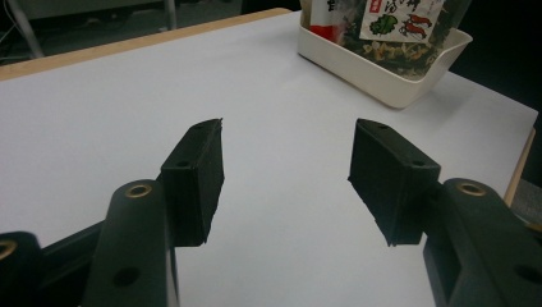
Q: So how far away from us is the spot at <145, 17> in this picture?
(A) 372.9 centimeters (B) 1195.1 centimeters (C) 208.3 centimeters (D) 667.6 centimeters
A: C
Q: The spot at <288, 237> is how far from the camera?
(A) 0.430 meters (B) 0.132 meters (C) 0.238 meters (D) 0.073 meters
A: C
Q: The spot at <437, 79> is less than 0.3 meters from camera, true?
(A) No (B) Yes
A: A
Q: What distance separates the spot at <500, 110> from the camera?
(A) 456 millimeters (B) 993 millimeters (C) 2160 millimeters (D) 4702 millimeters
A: A
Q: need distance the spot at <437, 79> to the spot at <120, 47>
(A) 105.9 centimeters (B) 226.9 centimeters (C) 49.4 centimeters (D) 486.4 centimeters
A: C
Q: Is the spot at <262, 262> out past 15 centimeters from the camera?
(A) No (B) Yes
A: B
